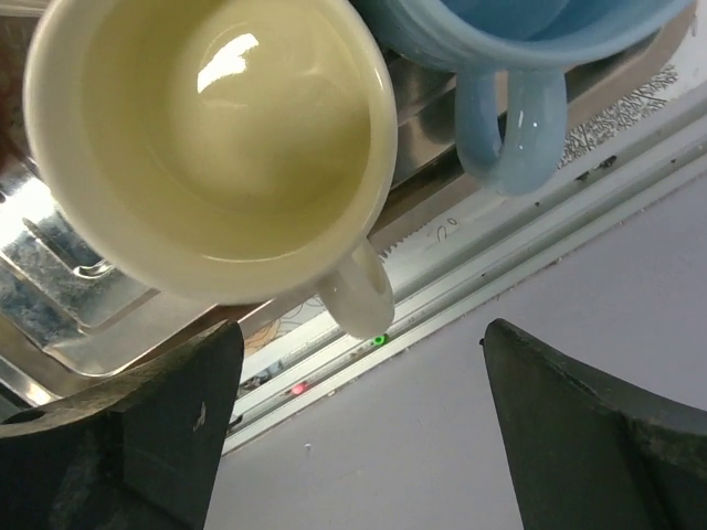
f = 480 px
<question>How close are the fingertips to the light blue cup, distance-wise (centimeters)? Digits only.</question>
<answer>8.6</answer>
